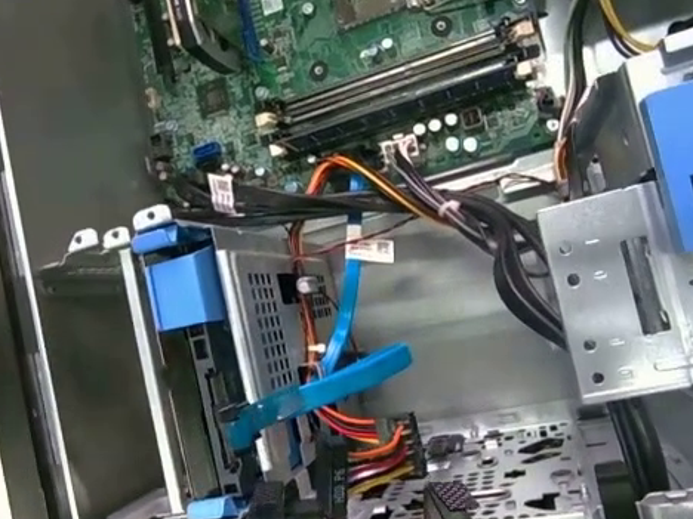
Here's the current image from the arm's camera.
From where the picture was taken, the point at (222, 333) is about 231 millimetres away.
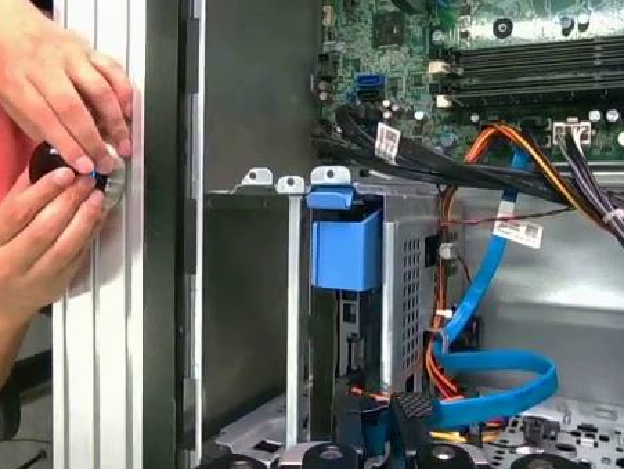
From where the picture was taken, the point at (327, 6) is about 363 millimetres away.
